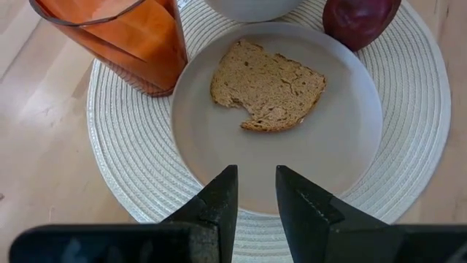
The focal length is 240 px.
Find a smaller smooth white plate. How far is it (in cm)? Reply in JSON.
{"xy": [326, 148], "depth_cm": 20.9}
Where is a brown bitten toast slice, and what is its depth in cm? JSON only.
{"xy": [261, 82], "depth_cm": 22.5}
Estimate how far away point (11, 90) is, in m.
0.260
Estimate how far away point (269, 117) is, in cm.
21.3
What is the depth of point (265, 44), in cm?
24.1
